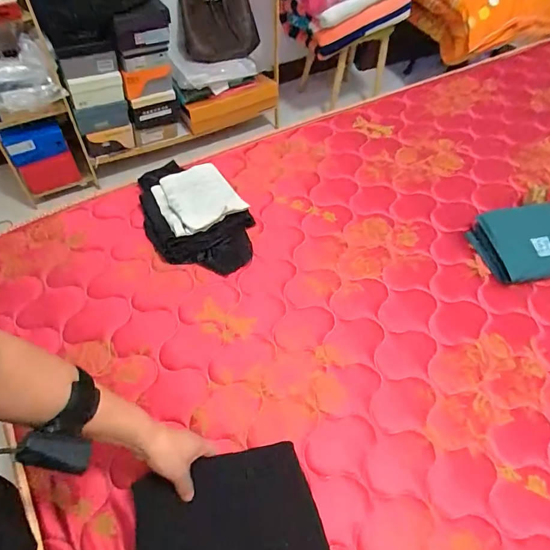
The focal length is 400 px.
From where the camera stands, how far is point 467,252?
2.778 ft

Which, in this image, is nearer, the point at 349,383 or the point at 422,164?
the point at 349,383

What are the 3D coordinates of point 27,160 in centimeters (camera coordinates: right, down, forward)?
(-100.7, -46.4, 151.6)

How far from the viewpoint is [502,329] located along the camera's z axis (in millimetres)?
758

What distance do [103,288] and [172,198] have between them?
23.3 centimetres

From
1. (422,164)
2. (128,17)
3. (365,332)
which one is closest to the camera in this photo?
(365,332)

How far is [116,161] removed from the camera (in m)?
1.701

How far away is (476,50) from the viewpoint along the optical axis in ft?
6.644

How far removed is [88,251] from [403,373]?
0.634 meters

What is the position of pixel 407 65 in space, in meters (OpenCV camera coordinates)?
(0.788, -1.271, 2.489)

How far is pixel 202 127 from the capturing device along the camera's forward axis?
1859mm

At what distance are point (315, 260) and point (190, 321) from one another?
0.279 metres

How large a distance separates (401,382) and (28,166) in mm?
1663

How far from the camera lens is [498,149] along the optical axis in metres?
1.033

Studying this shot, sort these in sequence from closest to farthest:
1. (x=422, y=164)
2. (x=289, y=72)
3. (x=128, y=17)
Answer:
(x=422, y=164) < (x=128, y=17) < (x=289, y=72)

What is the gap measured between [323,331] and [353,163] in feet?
1.524

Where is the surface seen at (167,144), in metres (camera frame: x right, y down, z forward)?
(-0.511, -0.613, 1.820)

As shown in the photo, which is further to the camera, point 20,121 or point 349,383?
point 20,121

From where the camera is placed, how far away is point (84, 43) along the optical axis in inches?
53.83

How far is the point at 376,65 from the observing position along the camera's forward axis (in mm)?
2491

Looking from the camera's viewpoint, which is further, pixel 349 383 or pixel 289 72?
pixel 289 72

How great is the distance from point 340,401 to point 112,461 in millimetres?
357

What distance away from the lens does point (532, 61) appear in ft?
4.189
